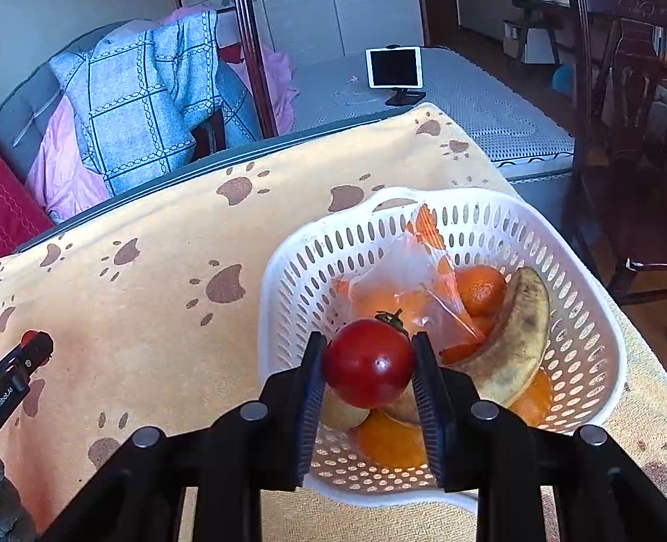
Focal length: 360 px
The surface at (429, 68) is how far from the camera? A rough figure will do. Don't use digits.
one hundred sixty-six centimetres
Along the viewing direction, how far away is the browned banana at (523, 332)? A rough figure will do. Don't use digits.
fifteen centimetres
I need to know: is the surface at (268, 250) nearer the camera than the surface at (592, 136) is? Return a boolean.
true
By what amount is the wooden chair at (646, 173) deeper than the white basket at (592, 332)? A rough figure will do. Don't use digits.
fifty-six centimetres
